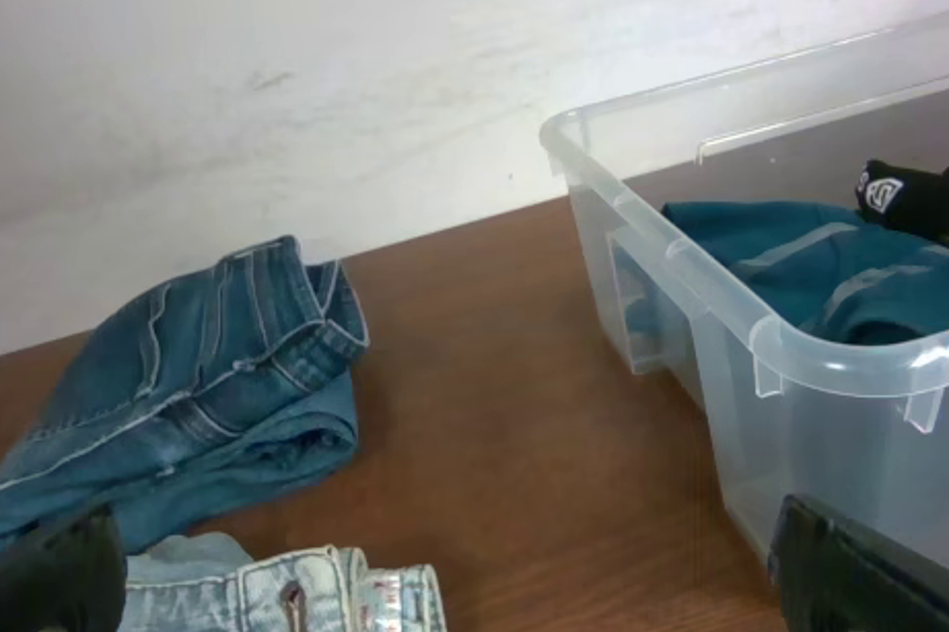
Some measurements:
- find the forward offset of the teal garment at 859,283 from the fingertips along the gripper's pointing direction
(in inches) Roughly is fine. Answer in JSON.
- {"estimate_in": 7}
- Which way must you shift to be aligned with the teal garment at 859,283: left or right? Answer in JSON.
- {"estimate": "right"}
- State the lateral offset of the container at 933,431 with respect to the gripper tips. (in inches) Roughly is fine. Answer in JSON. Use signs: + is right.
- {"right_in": 5}
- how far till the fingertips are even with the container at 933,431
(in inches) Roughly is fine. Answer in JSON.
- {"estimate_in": 3}
